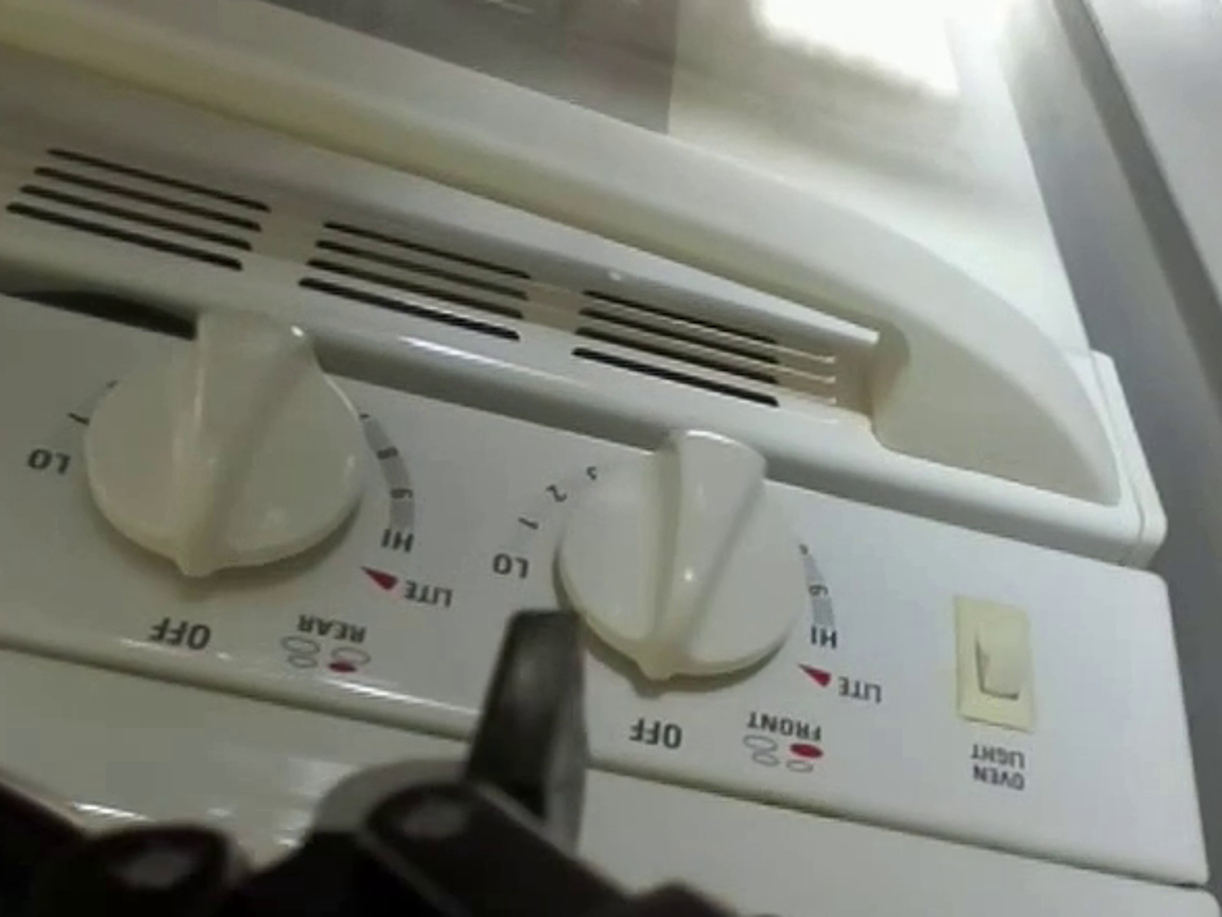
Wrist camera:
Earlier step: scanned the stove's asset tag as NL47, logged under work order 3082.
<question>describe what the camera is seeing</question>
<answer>An upside-down view of a white stove's control panel with two burner knobs, a light switch, vent slots and an oven door handle, with dark gripper parts at the bottom edge.</answer>
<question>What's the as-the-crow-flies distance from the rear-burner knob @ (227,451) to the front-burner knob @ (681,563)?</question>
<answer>0.087 m</answer>
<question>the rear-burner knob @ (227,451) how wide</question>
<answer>0.050 m</answer>
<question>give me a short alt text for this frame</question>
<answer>Gripper near white stove knobs, seen upside down</answer>
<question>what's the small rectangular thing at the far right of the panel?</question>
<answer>It's a rocker switch for the oven light.</answer>
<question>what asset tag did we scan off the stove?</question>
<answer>The scanned asset tag was NL47.</answer>
